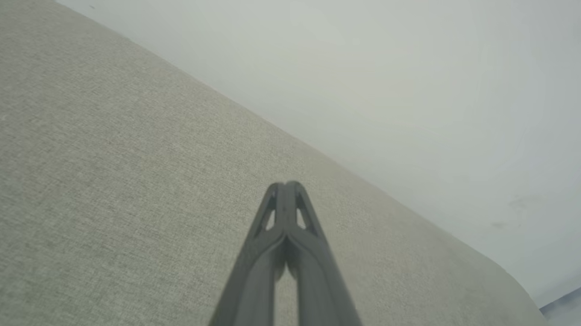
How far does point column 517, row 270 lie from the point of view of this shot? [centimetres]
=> 92.4cm
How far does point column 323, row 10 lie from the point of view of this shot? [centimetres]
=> 55.9cm
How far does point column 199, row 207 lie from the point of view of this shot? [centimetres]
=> 24.6cm
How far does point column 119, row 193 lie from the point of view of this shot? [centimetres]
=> 21.4cm
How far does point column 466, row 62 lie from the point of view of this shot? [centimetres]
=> 59.3cm
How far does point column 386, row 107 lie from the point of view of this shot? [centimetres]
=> 65.3cm
